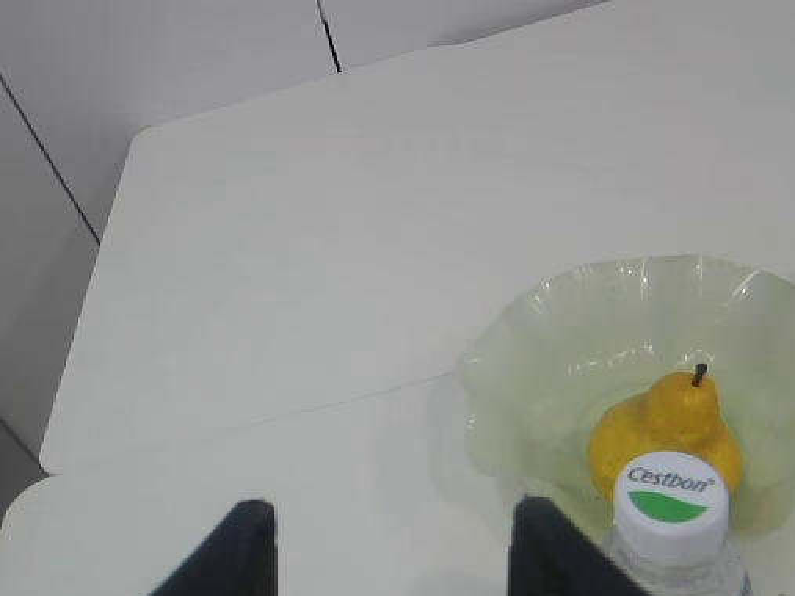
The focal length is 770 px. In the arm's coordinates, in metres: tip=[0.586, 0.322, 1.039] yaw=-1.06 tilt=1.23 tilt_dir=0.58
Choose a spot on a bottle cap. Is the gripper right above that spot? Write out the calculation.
Bottle cap: pixel (670, 497)
Where the gripper would land: below the picture
Gap right in the picture ≈ 0.066 m
Gap up in the picture ≈ 0.073 m
Picture right, in the arm's axes = (cos(yaw), sin(yaw)) = (cos(-1.06), sin(-1.06)) = (0.489, -0.872)
Picture up, in the arm's axes = (-sin(yaw), cos(yaw)) = (0.872, 0.489)
Move = gap right × picture right + gap up × picture up = 0.066 × (0.489, -0.872) + 0.073 × (0.872, 0.489) = (0.096, -0.022) m
Target = tip + move = (0.586, 0.322) + (0.096, -0.022) = (0.682, 0.300) m
Distance to move = √(0.096² + (-0.022)²) = 0.098 m
Lined up (within 0.02 m)? 0.098 ≥ 0.02, so no
